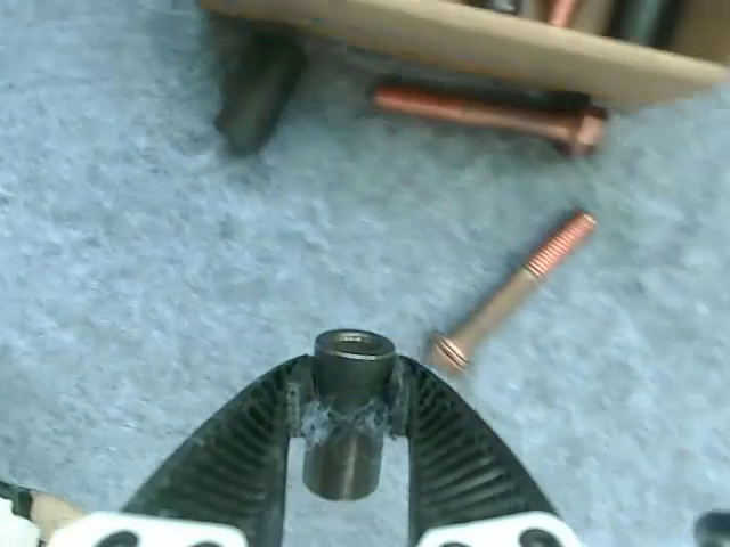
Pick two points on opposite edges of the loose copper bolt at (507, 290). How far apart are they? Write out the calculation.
True span ≈ 7.3 cm
Edges: (436, 365), (583, 211)
Span in pixels = sqrt((583 - 436)^2 + (365 - 211)^2) = 213 px
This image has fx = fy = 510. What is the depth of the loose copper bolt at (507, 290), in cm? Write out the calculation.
Depth = focal length * true span / span in pixels = 510 * 7.3 / 213 = 17.5 cm
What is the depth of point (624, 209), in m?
0.178
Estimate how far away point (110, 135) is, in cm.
18.8
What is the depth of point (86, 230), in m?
0.196
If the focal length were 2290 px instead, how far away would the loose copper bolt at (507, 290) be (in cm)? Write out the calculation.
Depth = focal length * true span / span in pixels = 2290 * 7.3 / 213 = 78.5 cm
